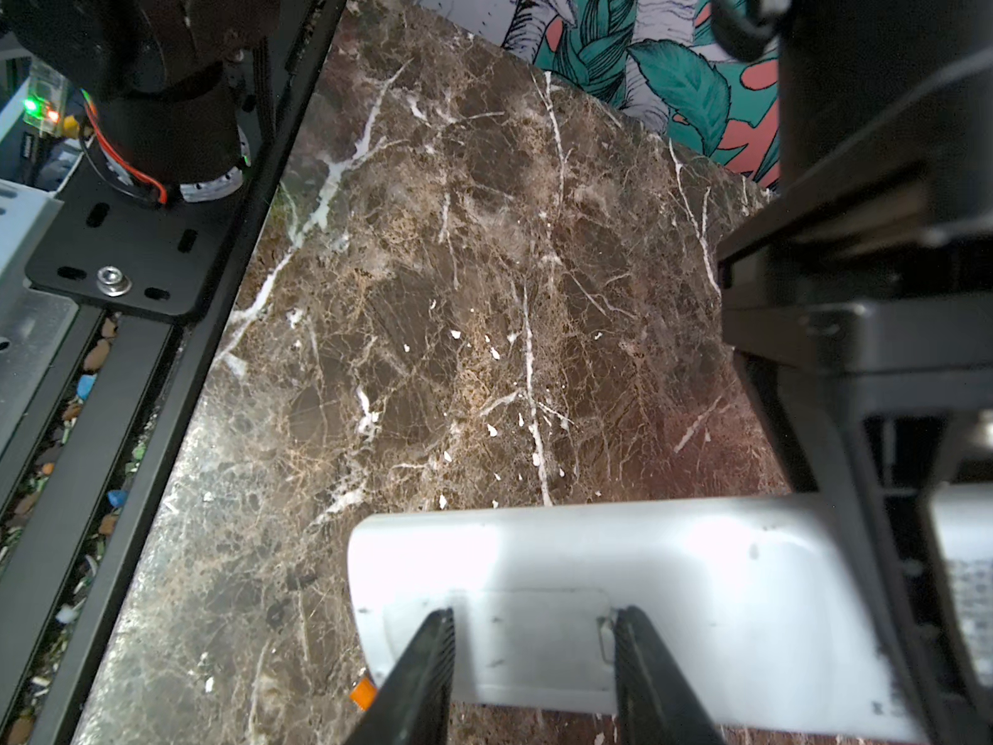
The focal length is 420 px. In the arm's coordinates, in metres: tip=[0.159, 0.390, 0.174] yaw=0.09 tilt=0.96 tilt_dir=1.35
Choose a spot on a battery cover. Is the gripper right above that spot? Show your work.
Battery cover: pixel (529, 627)
Going straight down, the gripper lands at: (514, 630)
Error right in the picture ≈ 0.004 m
Error up in the picture ≈ 0.001 m
Picture right, in the arm's axes = (cos(yaw), sin(yaw)) = (cos(0.09), sin(0.09)) = (0.996, 0.090)
Picture up, in the arm's axes = (-sin(yaw), cos(yaw)) = (-0.090, 0.996)
Move = error right × picture right + error up × picture up = 0.004 × (0.996, 0.090) + 0.001 × (-0.090, 0.996) = (0.004, 0.001) m
Target = tip + move = (0.159, 0.390) + (0.004, 0.001) = (0.163, 0.391) m
Length of the move = √(0.004² + 0.001²) = 0.004 m
Lined up (within 0.02 m)? 0.004 < 0.02, so yes
